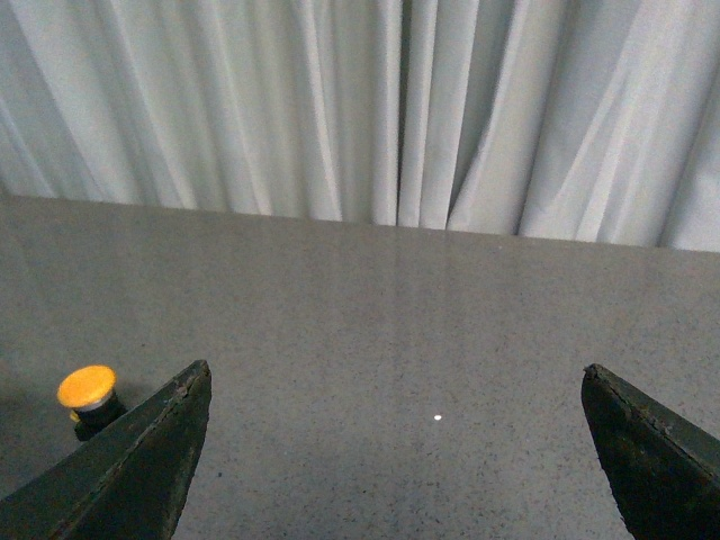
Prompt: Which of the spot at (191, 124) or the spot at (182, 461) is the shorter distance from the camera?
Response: The spot at (182, 461).

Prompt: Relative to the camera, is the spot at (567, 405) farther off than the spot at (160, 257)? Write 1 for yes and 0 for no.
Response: 0

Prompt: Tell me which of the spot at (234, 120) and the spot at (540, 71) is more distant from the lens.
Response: The spot at (234, 120).

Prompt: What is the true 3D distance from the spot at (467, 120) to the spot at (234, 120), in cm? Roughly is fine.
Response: ~33 cm.

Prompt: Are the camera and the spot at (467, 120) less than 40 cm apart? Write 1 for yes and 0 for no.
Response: 0

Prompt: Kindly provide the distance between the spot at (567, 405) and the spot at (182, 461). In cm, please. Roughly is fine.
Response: ~38 cm.

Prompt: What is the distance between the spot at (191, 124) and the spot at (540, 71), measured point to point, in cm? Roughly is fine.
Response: ~50 cm.

